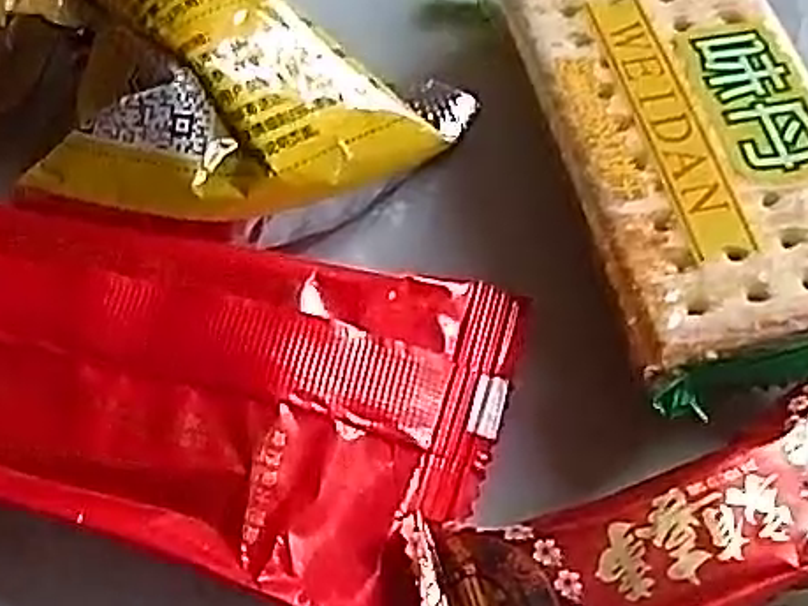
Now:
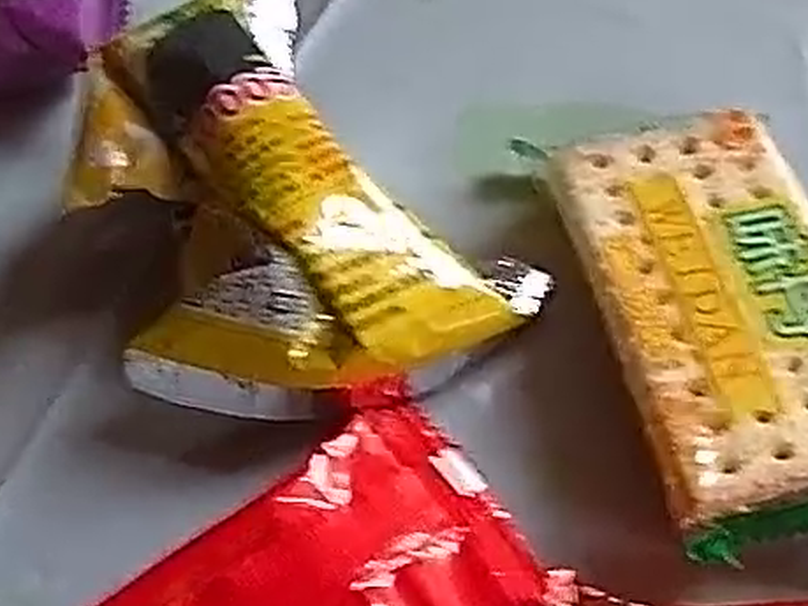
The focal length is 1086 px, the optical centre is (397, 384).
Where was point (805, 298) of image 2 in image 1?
[782, 129]
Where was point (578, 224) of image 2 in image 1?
[530, 46]
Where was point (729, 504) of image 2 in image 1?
[697, 350]
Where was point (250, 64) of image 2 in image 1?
out of view
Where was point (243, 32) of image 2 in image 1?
out of view
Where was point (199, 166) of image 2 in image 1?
out of view
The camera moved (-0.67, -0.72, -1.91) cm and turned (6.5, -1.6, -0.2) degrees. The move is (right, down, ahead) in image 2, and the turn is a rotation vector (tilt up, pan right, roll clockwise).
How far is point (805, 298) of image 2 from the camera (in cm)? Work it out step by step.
Match in image 1: (782, 129)
Lens distortion: too large to triangulate
Depth by eye ≈ 19.1 cm
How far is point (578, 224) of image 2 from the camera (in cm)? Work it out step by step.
Match in image 1: (530, 46)
Lens distortion: too large to triangulate
Depth by eye ≈ 20.7 cm
